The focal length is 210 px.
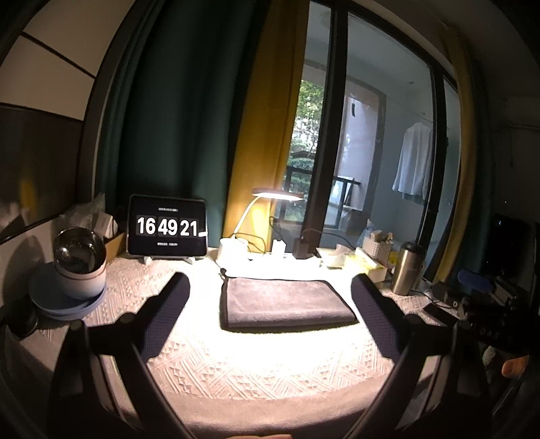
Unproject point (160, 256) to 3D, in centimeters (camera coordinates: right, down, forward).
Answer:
(-31.2, 11.0, 53.1)

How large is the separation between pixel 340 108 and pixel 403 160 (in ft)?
5.107

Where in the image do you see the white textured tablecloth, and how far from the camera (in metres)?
[256,368], 0.267 metres

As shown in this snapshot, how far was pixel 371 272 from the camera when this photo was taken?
1.833ft

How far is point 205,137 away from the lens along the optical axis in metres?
0.576

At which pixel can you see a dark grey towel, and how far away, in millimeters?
(283, 302), 459 millimeters

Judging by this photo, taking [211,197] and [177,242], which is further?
[211,197]

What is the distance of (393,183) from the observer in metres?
2.152

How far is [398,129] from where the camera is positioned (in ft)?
6.659

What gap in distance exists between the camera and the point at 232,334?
1.104 feet

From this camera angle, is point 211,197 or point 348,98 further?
point 348,98

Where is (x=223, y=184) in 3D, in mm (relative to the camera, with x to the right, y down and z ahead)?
(-144, -108, 646)

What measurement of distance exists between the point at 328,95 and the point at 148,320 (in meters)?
0.945

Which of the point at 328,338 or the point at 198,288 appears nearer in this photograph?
the point at 328,338

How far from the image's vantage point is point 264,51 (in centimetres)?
50.1

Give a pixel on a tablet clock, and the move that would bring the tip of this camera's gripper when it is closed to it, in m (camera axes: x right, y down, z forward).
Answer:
[167, 226], offset (-0.299, -0.011, 0.434)

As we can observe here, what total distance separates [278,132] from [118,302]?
0.616 m

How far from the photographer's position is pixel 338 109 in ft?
2.476

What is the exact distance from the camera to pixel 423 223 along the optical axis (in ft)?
3.431

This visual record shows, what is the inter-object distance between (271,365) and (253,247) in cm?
45.7
